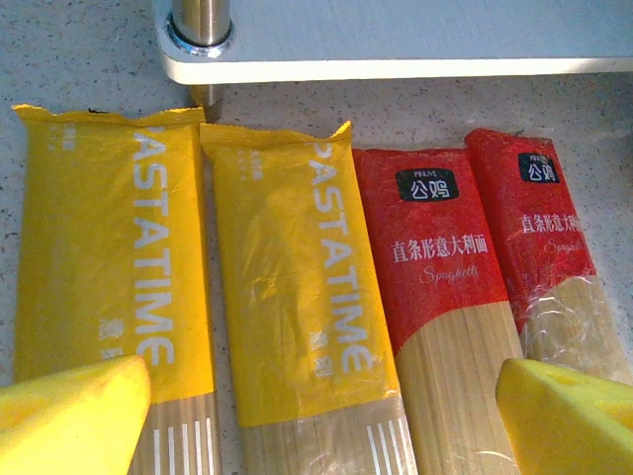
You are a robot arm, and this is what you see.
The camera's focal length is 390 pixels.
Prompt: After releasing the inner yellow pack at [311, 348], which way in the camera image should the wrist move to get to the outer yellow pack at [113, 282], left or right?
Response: left

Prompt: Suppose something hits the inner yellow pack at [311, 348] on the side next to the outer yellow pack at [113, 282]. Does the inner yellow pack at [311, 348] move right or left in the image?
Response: right

